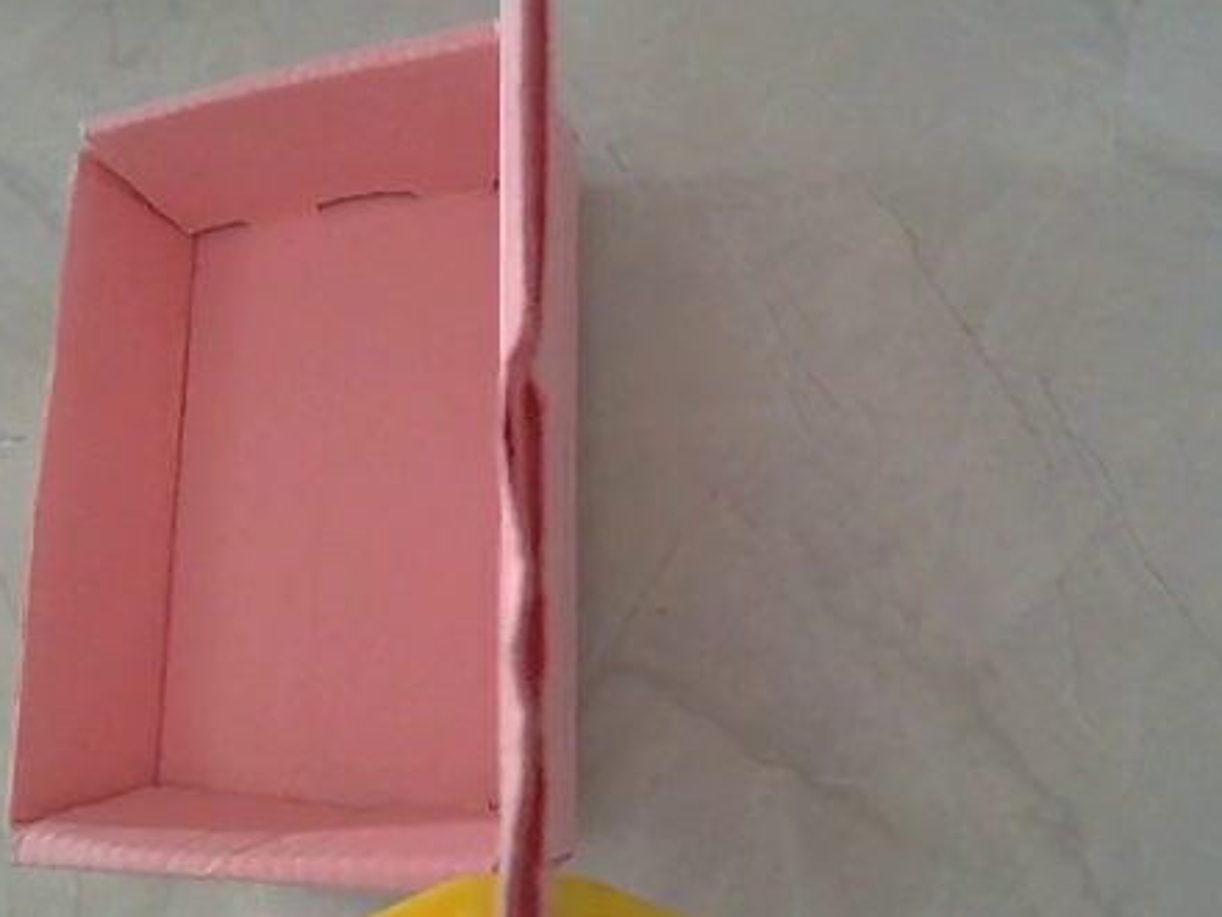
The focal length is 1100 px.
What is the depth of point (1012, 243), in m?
0.221
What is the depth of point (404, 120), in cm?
22.2
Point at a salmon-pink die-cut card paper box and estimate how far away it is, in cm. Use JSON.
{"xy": [273, 646], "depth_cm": 24.0}
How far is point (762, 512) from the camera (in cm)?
22.4
